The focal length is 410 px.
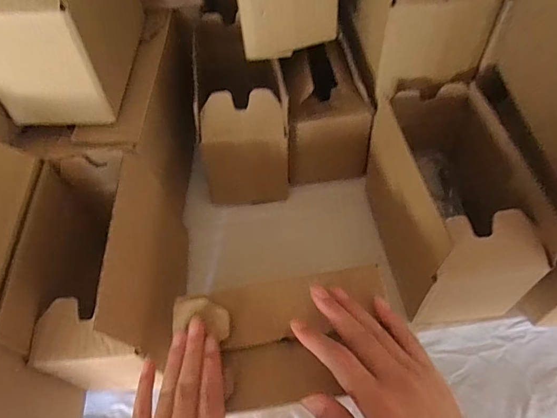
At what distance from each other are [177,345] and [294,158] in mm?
268

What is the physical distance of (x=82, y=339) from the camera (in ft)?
1.057

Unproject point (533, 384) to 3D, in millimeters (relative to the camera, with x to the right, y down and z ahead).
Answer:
(242, 167, 407)

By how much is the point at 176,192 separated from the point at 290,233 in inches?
5.91

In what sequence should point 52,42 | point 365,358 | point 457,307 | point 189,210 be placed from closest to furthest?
point 365,358 → point 52,42 → point 457,307 → point 189,210

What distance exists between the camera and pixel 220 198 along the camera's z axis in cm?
51.7

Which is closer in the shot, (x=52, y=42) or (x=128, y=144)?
(x=52, y=42)

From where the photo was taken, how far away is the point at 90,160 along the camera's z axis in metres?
0.385

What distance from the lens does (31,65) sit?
337 mm

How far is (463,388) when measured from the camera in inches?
16.13

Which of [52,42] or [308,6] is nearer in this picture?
[52,42]

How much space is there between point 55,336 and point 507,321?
0.427m

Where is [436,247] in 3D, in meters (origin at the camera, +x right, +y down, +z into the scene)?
(0.122, 0.030, 0.327)

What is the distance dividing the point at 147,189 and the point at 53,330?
148 millimetres

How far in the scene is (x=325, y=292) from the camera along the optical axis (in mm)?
316

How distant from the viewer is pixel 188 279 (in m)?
0.478

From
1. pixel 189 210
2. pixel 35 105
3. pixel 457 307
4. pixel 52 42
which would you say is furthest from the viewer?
pixel 189 210

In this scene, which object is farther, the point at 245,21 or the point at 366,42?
the point at 366,42

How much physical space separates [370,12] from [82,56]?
276 mm

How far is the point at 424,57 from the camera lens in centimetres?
39.2

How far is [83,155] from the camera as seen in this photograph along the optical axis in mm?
381

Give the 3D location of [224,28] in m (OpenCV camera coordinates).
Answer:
(-0.068, -0.223, 0.508)

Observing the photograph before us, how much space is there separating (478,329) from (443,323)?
0.038 meters
